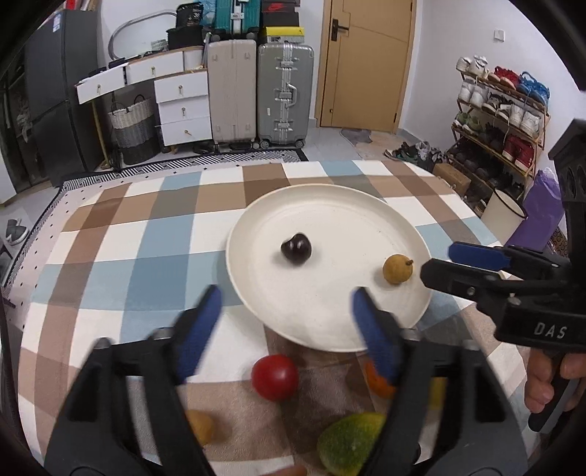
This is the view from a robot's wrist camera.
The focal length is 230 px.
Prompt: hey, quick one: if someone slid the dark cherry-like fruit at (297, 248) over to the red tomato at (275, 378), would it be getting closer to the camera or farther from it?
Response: Closer.

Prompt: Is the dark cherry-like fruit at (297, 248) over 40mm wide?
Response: No.

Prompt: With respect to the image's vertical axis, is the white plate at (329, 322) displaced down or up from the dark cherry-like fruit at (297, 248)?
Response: Down.

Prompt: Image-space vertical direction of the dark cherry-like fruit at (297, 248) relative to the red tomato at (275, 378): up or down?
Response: Up.

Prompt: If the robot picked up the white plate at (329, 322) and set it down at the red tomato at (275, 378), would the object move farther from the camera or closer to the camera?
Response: Closer.

